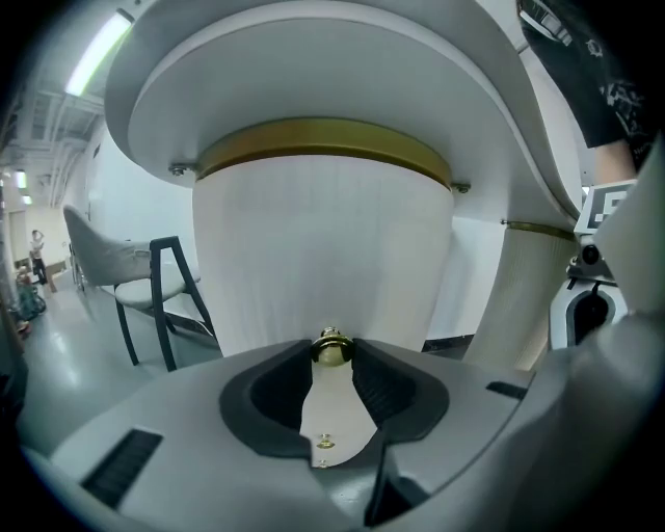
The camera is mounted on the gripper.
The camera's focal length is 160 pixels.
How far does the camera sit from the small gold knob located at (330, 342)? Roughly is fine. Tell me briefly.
Approximately 4 in.
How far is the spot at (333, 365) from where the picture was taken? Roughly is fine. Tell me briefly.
Roughly 4 in from the viewpoint.
